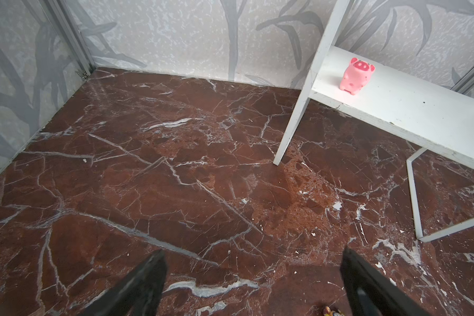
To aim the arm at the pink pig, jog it 5 inches right and 3 inches up.
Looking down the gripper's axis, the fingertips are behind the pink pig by 7 inches.
